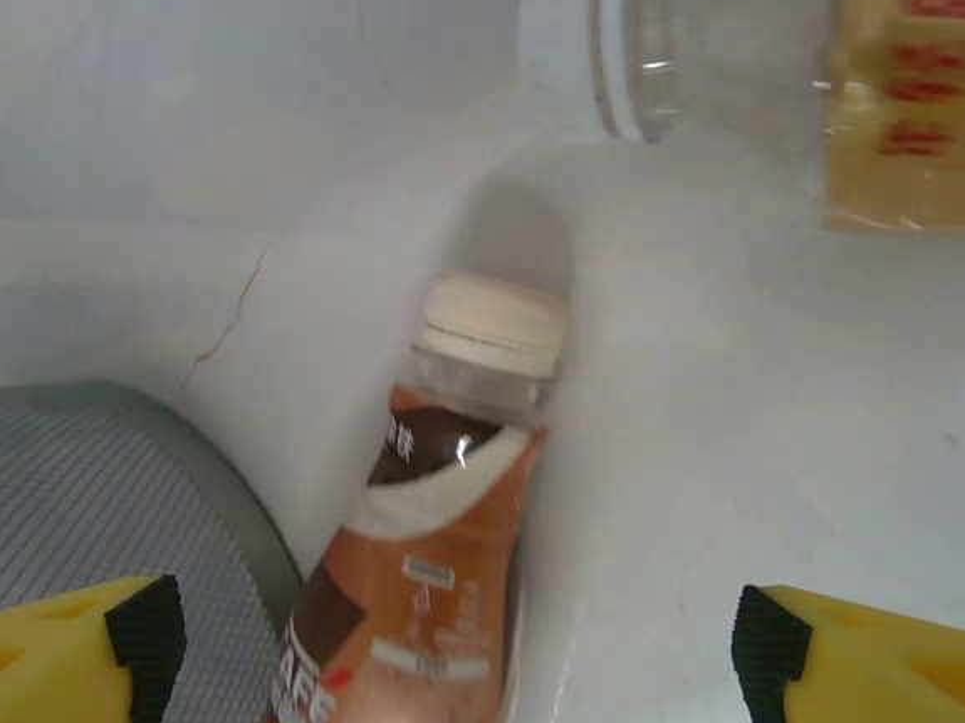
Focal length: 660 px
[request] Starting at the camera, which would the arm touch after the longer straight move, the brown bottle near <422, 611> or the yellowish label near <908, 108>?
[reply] the brown bottle
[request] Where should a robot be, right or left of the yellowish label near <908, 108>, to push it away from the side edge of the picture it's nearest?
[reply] right
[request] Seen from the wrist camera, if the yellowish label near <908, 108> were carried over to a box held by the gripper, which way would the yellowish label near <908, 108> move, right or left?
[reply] left
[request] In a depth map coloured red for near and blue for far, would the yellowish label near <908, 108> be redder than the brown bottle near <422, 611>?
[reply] yes
